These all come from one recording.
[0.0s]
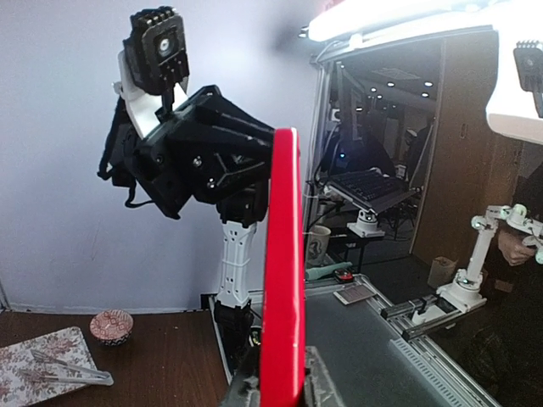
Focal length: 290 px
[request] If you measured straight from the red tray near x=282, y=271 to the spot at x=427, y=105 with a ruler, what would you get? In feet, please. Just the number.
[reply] 11.6
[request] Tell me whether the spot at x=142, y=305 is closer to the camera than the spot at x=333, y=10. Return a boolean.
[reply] False
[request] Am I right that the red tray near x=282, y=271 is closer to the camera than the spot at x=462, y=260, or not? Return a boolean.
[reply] True
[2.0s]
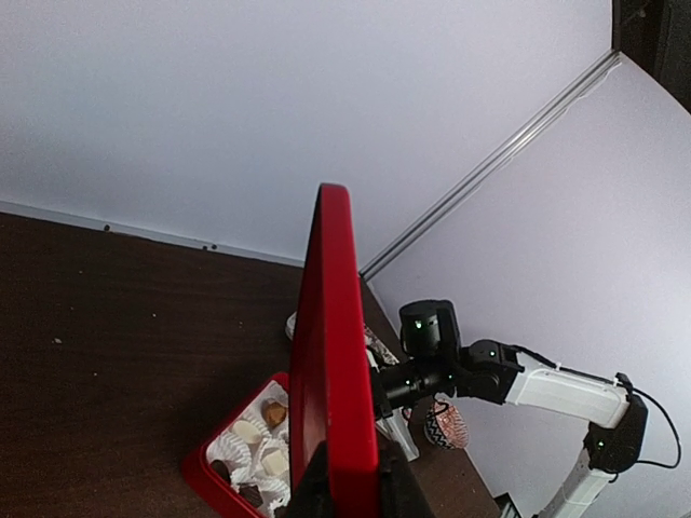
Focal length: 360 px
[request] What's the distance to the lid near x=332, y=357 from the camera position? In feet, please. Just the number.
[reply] 0.3
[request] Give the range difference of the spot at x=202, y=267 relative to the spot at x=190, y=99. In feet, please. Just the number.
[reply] 0.5
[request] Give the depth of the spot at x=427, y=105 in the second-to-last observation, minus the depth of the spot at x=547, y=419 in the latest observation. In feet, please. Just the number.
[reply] 7.1
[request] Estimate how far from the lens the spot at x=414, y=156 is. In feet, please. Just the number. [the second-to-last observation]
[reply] 10.3
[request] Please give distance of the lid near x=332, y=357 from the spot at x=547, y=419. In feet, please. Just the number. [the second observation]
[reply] 2.8
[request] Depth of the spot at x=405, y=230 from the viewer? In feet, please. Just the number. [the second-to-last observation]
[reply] 11.4
